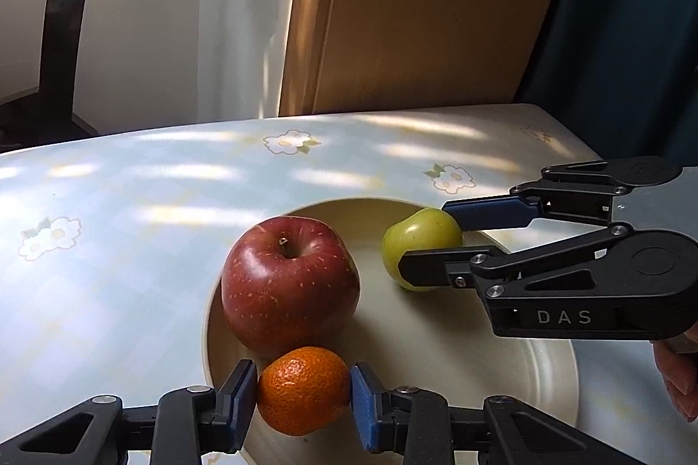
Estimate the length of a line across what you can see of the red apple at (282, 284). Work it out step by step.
Actual size ≈ 5.9 cm
Edges: (222, 305), (353, 261)
Size in pixels = √((353 - 222)² + (305 - 261)²) = 138 px
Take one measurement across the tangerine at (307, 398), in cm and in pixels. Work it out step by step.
Actual size ≈ 3.0 cm
Edges: (288, 352), (319, 428)
Size in pixels = √((319 - 288)² + (428 - 352)²) = 82 px
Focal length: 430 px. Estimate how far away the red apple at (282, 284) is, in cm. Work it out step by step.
Depth = focal length × actual size / size in pixels = 430 × 5.9 / 138 = 18.4 cm
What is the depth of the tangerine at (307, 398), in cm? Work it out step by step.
Depth = focal length × actual size / size in pixels = 430 × 3.0 / 82 = 15.7 cm
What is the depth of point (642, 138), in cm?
43.0
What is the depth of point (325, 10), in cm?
34.8
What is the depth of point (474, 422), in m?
0.10
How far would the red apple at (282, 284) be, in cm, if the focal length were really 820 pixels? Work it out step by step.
Depth = focal length × actual size / size in pixels = 820 × 5.9 / 138 = 35.1 cm
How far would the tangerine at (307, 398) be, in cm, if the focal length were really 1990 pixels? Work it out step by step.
Depth = focal length × actual size / size in pixels = 1990 × 3.0 / 82 = 72.8 cm
